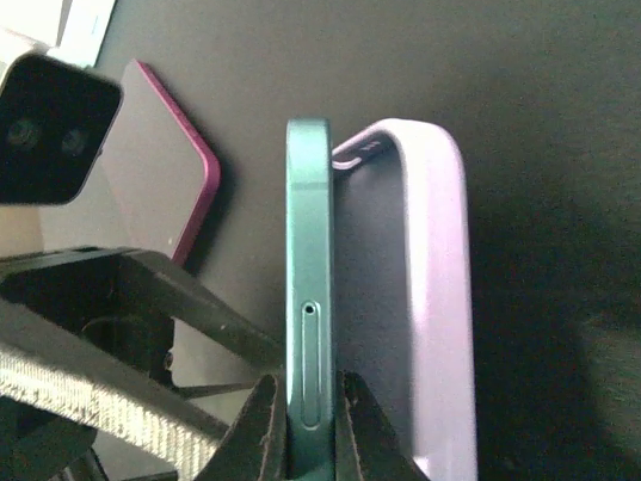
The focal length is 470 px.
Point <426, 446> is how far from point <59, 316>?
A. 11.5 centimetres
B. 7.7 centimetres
A
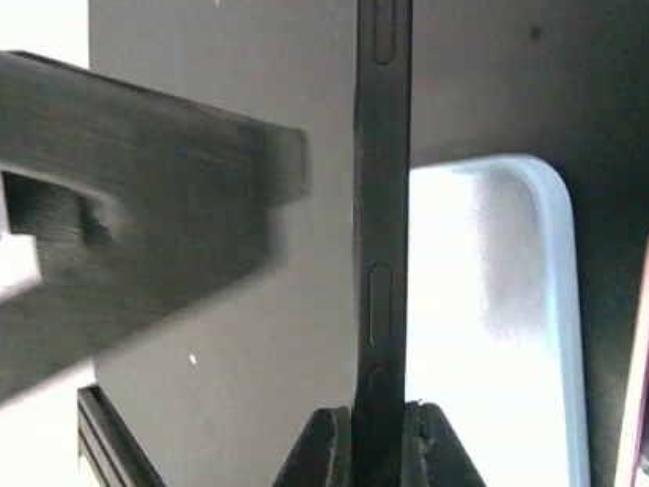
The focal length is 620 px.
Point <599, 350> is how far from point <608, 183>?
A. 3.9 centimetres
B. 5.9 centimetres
A
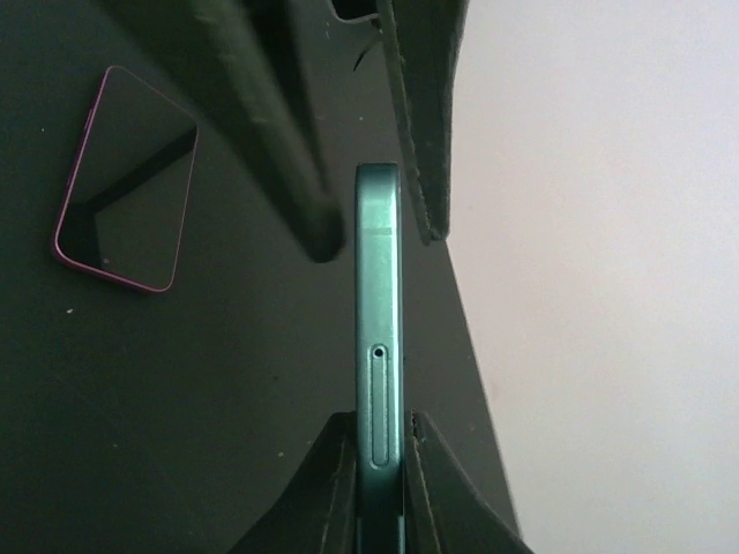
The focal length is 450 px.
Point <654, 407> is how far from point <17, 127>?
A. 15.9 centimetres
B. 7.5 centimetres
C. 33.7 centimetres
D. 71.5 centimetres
D
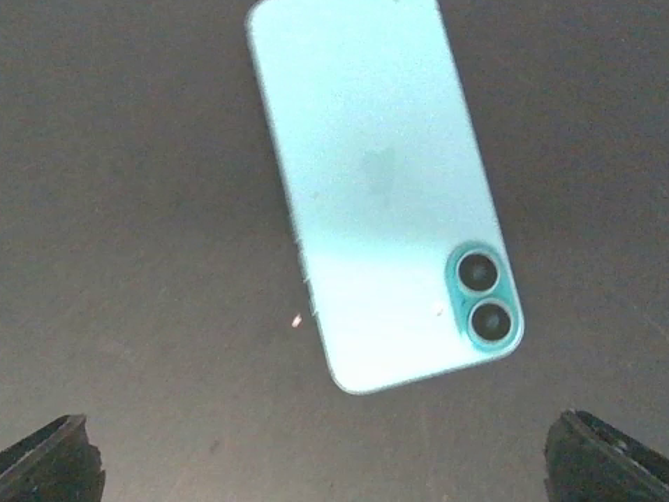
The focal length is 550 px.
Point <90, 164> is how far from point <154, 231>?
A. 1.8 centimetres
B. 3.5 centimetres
B
